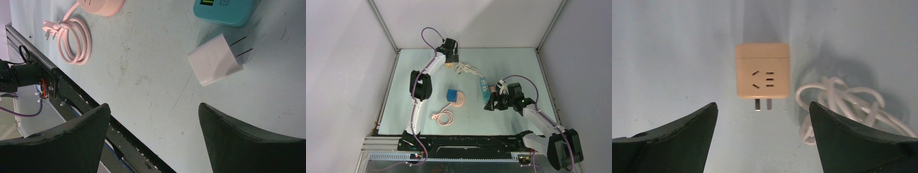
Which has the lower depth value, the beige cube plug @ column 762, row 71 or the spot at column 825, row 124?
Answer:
spot at column 825, row 124
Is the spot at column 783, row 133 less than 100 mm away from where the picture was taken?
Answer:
no
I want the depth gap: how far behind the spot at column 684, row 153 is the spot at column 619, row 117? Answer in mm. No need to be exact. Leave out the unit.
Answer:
141
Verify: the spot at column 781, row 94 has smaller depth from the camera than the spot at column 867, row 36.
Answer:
yes
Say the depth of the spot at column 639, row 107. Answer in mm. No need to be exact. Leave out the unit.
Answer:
226
